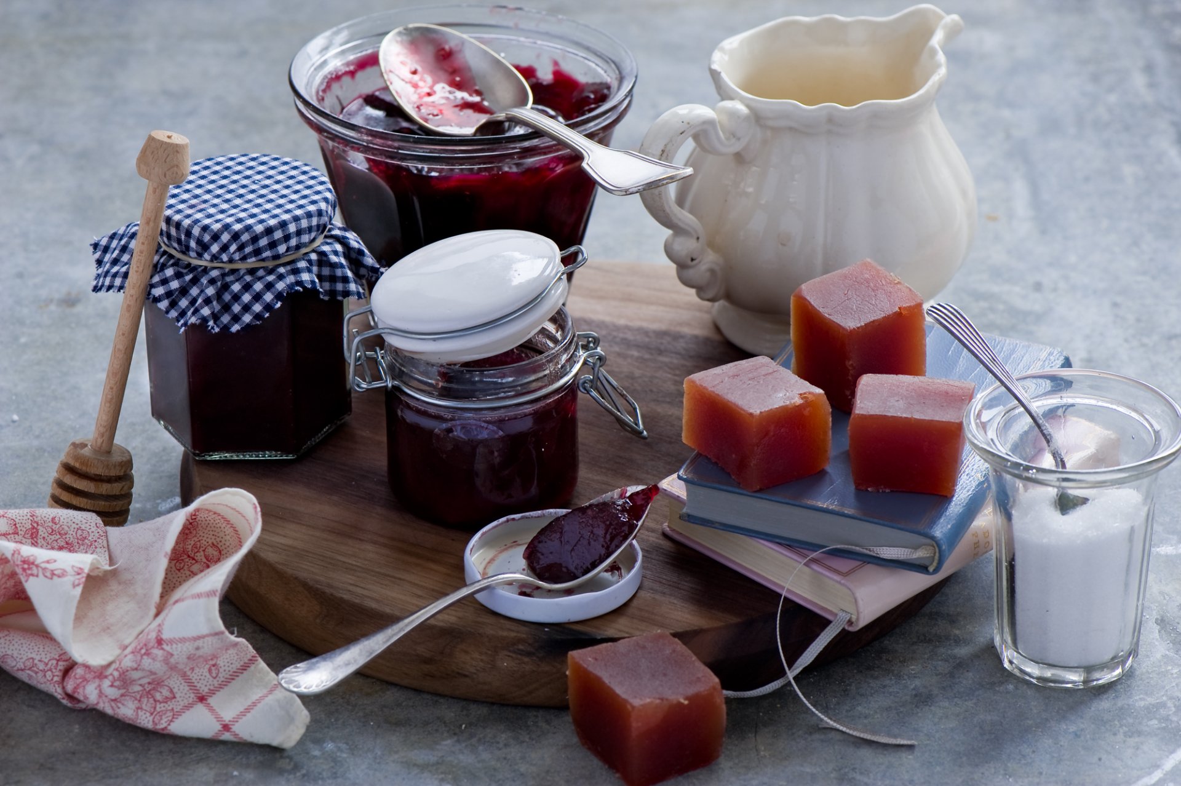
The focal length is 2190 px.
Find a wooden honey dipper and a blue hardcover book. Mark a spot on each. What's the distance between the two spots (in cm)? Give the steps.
Wooden honey dipper: pixel (99, 453), depth ≈ 90.6 cm
Blue hardcover book: pixel (865, 510), depth ≈ 82.5 cm
Offset in the image plane ≈ 30.6 cm
Depth offset = 90.6 - 82.5 = 8.1 cm
Distance = √(offset in the image plane² + depth offset²) = √(30.6² + 8.1²) = 31.7 cm
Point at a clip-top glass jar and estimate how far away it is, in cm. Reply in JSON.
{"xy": [482, 378], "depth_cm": 85.5}
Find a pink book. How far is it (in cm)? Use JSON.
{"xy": [821, 570], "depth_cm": 82.8}
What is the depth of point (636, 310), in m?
1.052
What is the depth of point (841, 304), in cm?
88.3
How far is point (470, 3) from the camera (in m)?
1.056
